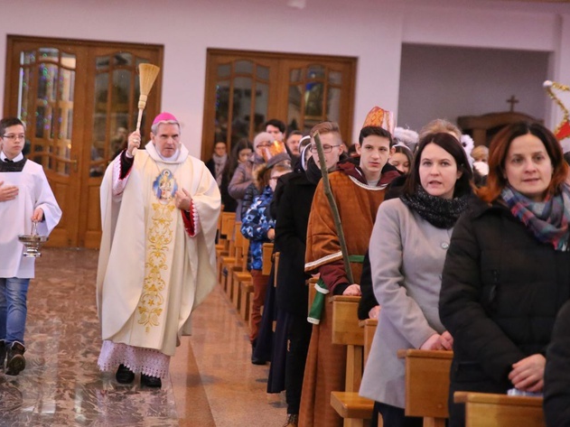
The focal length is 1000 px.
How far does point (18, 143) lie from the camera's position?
20.8 ft

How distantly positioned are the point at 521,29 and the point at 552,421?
1317 cm

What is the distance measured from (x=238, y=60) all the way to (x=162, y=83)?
3.77ft

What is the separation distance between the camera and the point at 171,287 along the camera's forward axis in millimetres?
6211

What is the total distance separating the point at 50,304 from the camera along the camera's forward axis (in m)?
8.82

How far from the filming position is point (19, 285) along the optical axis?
6.22 meters

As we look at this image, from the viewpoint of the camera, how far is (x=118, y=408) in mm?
5489

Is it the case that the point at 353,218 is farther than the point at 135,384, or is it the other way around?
the point at 135,384

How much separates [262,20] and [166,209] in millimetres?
8309

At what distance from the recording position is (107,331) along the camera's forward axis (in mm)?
5990

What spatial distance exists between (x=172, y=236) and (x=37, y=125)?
8.37m

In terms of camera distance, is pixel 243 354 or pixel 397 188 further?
pixel 243 354

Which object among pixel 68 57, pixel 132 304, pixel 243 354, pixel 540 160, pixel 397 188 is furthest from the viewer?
pixel 68 57

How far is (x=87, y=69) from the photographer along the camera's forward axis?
45.8ft

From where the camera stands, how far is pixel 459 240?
2755 mm

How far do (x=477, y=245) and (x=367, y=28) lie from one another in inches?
468

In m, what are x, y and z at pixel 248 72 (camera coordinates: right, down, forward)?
(-0.52, -2.02, 14.33)

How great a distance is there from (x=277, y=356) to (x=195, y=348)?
6.92 feet

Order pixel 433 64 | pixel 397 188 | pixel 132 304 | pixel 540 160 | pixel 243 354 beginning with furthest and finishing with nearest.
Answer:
pixel 433 64, pixel 243 354, pixel 132 304, pixel 397 188, pixel 540 160

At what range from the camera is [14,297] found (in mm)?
6172

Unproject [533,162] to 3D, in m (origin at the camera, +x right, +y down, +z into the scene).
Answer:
(0.70, -0.14, 2.82)

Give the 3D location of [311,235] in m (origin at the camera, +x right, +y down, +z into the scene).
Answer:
(0.12, 0.10, 4.39)
